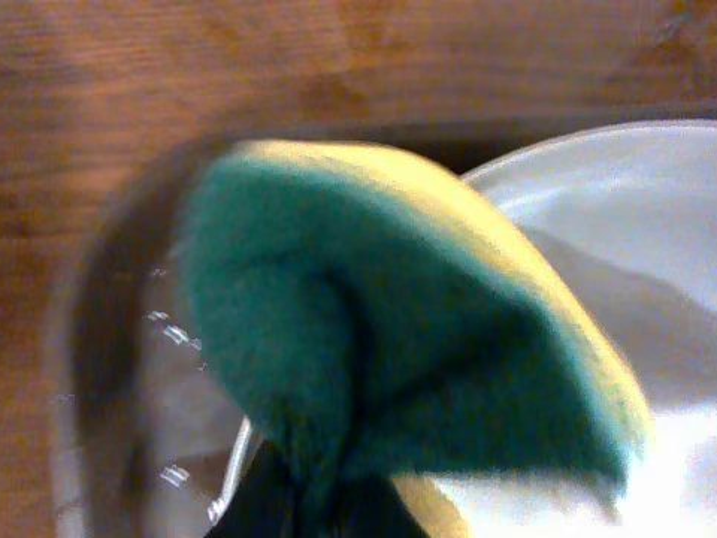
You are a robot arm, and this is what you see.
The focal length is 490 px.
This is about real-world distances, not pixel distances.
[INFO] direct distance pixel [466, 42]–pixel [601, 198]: 0.050 m.
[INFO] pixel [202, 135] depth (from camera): 0.117 m.
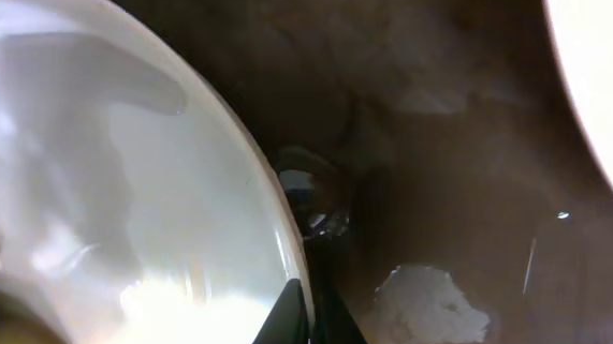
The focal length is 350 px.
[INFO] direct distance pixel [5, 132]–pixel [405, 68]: 0.136 m.
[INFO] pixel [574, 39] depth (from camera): 0.069 m.
